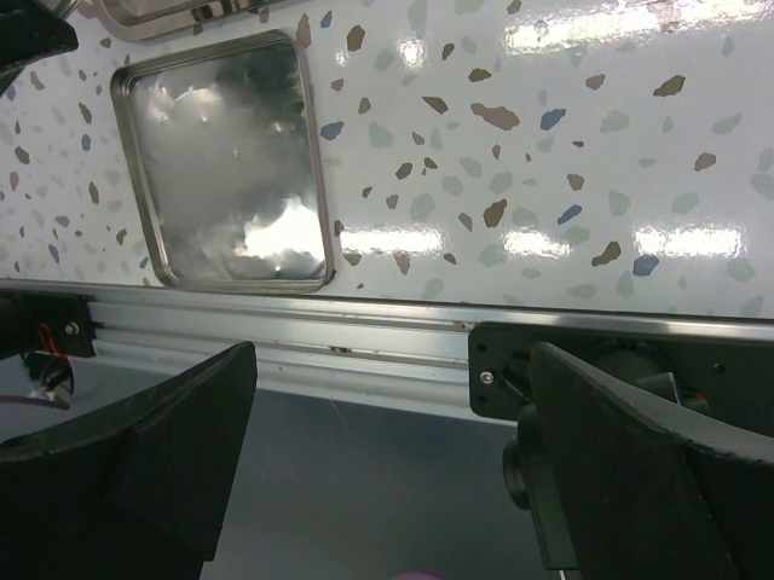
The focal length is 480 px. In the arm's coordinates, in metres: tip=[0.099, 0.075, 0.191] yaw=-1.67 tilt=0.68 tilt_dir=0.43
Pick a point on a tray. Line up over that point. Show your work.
Tray: at (215, 121)
Where the gripper would land: (503, 246)
Error right in the image ≈ -0.227 m
Error up in the image ≈ 0.083 m
Image right, in the arm's axes = (cos(yaw), sin(yaw)) = (cos(-1.67), sin(-1.67)) = (-0.099, -0.995)
Image up, in the arm's axes = (-sin(yaw), cos(yaw)) = (0.995, -0.099)
Move = error right × image right + error up × image up = -0.227 × (-0.099, -0.995) + 0.083 × (0.995, -0.099) = (0.105, 0.218) m
Goal = tip + move = (0.099, 0.075) + (0.105, 0.218) = (0.204, 0.293) m
Length of the move = √(0.105² + 0.218²) = 0.242 m
Already lined up (within 0.02 m)? 0.242 ≥ 0.02, so no
